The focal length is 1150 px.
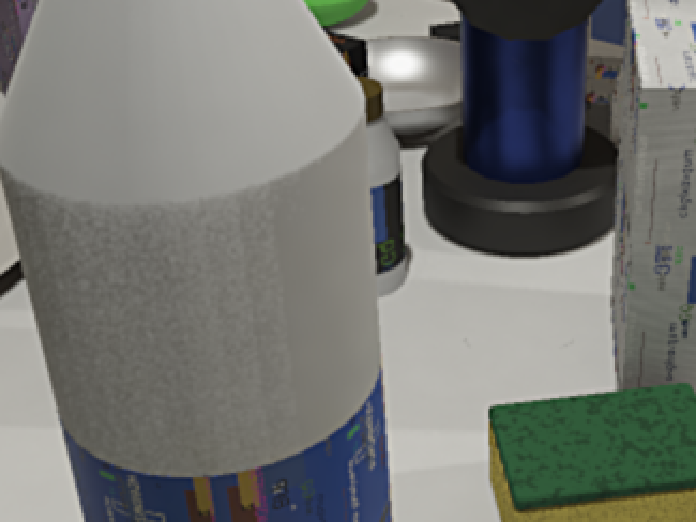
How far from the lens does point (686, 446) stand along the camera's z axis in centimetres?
44.8

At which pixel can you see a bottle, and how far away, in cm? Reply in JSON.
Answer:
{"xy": [210, 324], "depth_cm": 26.2}

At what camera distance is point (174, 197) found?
0.244 m

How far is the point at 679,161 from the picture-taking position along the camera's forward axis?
1.431 ft

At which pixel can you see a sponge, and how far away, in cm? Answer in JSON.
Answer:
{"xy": [609, 476], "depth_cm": 43.7}

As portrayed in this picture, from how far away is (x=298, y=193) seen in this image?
0.838 feet

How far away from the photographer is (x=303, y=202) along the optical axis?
257 millimetres

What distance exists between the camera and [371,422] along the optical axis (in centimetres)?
31.1
